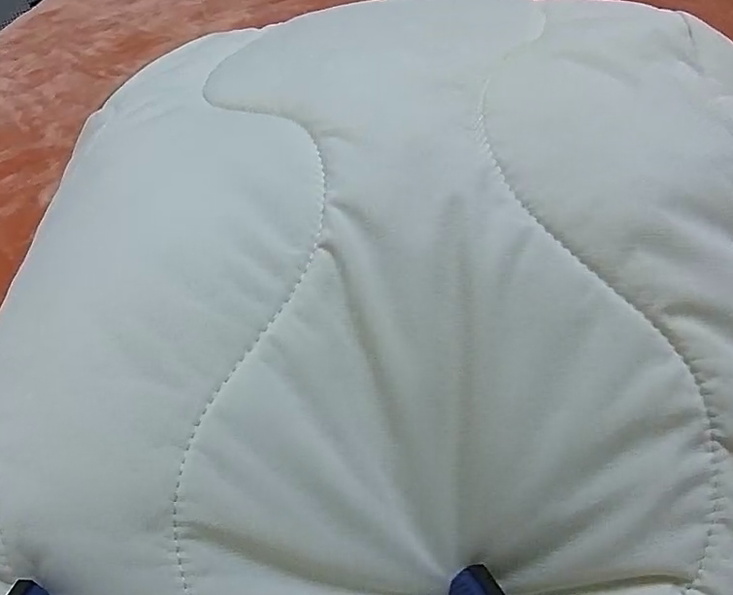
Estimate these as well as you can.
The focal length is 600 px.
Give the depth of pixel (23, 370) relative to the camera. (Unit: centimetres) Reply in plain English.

Somewhere near 11.1 cm.

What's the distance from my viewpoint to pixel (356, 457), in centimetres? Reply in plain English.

10.5 cm, roughly.

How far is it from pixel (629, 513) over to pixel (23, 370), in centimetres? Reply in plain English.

It comes to 12.7 cm.

